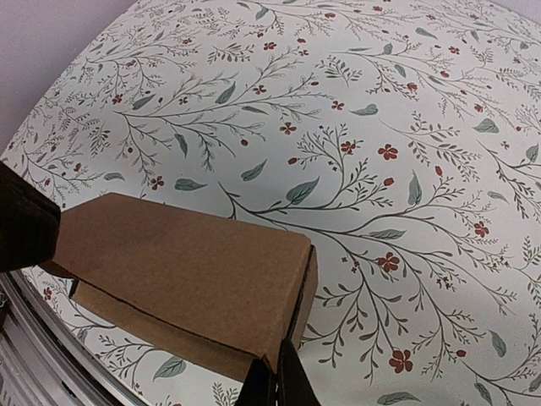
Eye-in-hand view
[INFO] range to point (435,23): 30.6cm
[INFO] camera range to point (345,49): 29.8cm
[INFO] point (267,370) depth estimate: 7.2cm
[INFO] camera depth of point (396,126): 24.5cm
[INFO] point (54,310) depth beyond point (418,304): 3.8cm
[INFO] point (345,49) distance from point (418,304): 27.8cm
[INFO] point (483,11) distance from lens: 31.5cm
